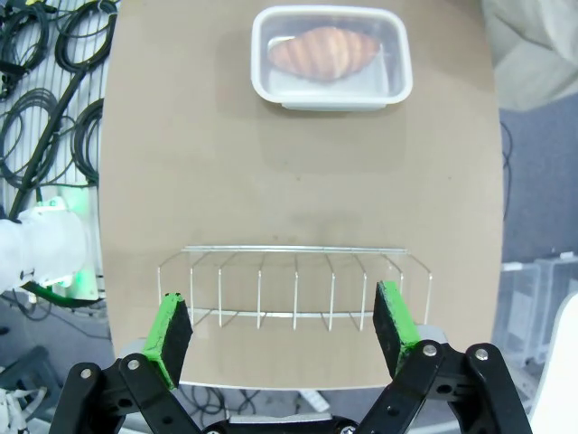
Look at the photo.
deeper of the lidded container @ (x=331, y=56) and pixel (x=534, y=323):
Pixel (x=534, y=323).
pixel (x=70, y=183) range from camera:
59 centimeters.
pixel (x=198, y=353) distance from viewpoint:
44 centimeters.
pixel (x=394, y=226) depth estimate:
43 centimeters.
pixel (x=135, y=302) observed depth:
44 centimeters.
